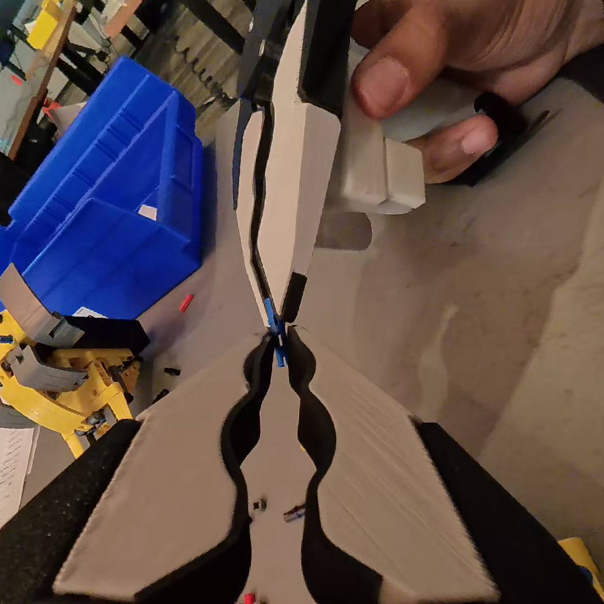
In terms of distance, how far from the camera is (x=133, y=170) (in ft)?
1.735

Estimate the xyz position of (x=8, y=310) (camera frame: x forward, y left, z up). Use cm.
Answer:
(26.8, 17.9, -0.8)

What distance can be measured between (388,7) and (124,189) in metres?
0.417

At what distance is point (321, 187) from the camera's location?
0.153 m

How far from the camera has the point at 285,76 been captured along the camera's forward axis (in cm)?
17.0

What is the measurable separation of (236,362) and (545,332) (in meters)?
0.131

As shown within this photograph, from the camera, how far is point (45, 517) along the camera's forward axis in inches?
2.64

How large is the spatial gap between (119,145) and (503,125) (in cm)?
41.0

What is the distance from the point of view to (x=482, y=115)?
206mm

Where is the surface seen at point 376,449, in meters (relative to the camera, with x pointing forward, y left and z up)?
(0.086, -0.015, -0.030)

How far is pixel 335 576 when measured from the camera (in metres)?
0.063

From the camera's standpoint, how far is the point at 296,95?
6.11 inches

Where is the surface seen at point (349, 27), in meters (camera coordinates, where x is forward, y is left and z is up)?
(0.159, -0.014, 0.081)

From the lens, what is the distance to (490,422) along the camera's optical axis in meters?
0.177

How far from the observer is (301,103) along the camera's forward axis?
153 millimetres
